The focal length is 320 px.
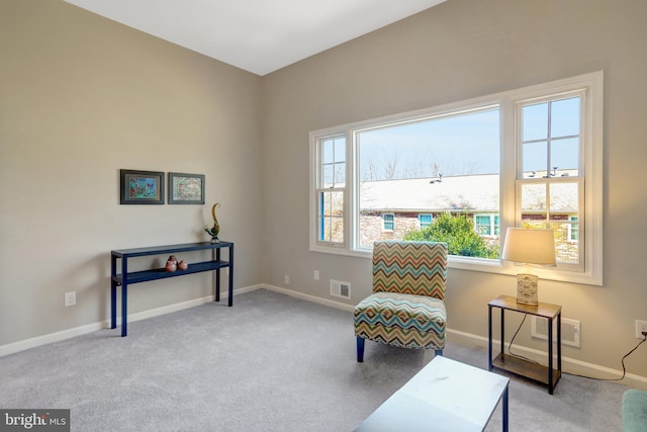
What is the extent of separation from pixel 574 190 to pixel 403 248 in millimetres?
1378

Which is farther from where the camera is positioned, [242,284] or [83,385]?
[242,284]

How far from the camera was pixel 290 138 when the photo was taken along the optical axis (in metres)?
4.36

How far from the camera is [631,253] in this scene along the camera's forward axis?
217cm

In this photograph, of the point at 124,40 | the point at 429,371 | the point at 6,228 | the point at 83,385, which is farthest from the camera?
the point at 124,40

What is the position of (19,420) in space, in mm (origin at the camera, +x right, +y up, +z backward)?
(-1768, -1188, -1839)

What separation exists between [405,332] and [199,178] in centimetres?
301

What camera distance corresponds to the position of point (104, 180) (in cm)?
320

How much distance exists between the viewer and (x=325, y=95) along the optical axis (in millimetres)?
3951

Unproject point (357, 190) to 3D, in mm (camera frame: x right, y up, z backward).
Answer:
(404, 301, -3770)

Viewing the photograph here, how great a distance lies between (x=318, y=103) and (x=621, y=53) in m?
2.82

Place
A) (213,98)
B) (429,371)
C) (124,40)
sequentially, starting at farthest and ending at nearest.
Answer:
(213,98) > (124,40) > (429,371)

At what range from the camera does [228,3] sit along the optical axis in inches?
118

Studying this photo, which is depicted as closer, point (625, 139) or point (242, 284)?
point (625, 139)

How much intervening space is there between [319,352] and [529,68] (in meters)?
2.88

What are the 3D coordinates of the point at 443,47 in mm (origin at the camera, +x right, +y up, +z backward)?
(1125, 1585, -2967)

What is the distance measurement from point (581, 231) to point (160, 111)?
4.19 meters

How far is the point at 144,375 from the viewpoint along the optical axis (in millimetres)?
2303

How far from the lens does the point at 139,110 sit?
3.44 m

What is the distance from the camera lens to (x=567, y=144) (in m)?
2.42

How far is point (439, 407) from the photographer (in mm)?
1366

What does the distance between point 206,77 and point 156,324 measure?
3.00 metres

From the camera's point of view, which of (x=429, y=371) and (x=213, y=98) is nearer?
(x=429, y=371)
